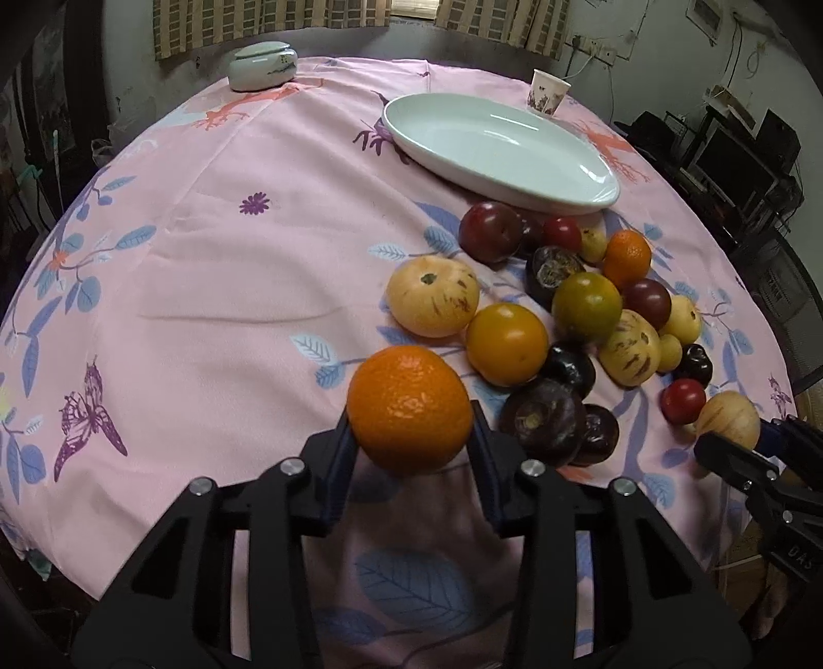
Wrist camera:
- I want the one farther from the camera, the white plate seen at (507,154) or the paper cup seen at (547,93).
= paper cup
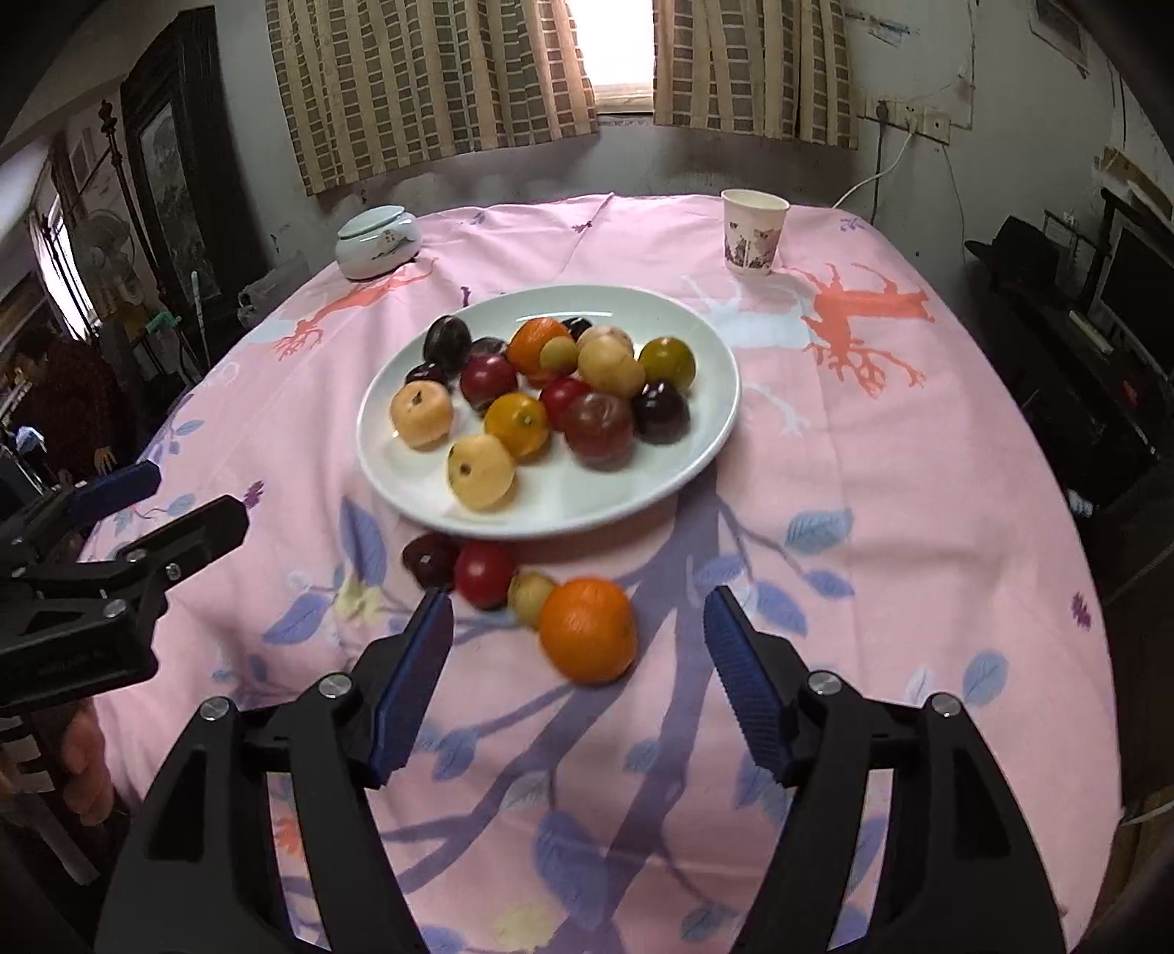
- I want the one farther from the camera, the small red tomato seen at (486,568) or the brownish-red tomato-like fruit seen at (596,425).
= brownish-red tomato-like fruit
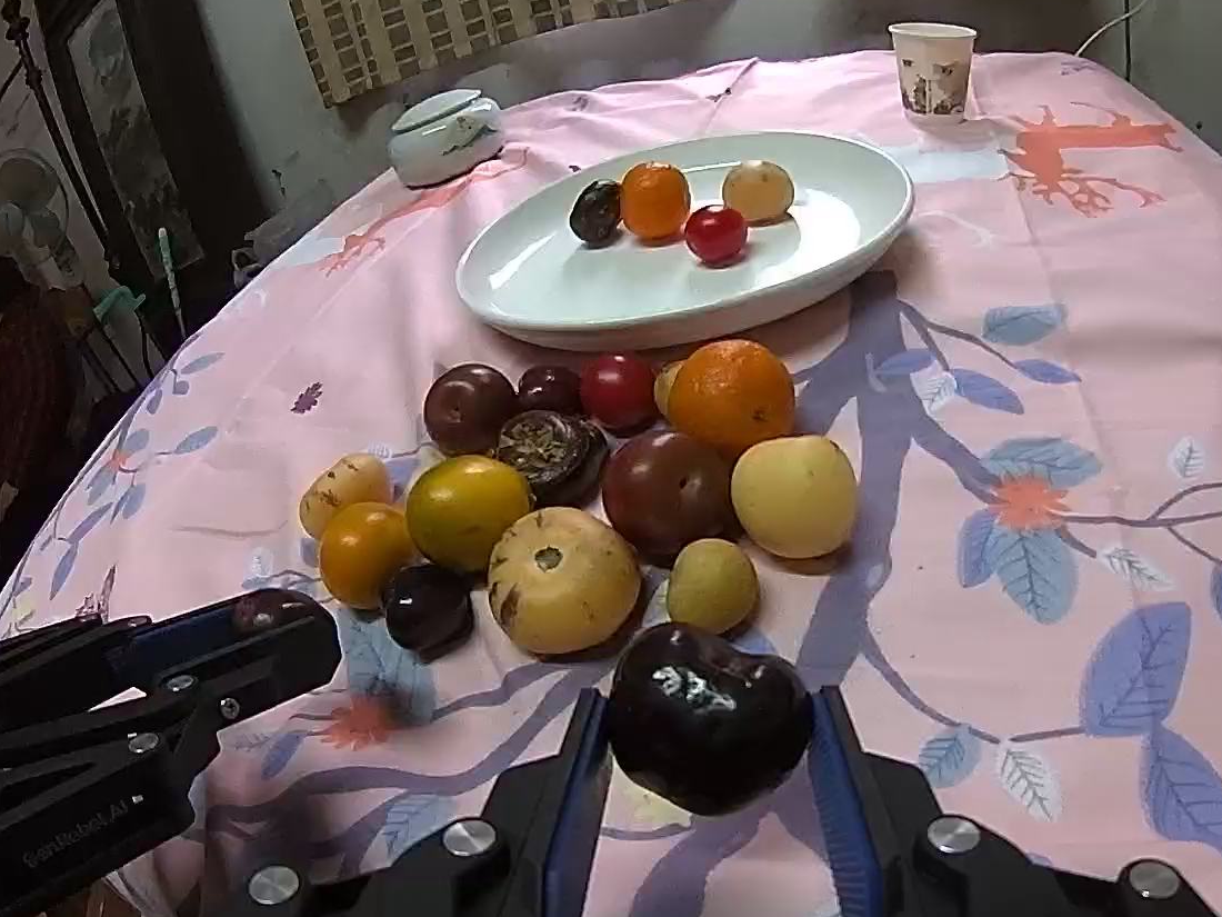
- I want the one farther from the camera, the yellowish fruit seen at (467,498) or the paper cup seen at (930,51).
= paper cup
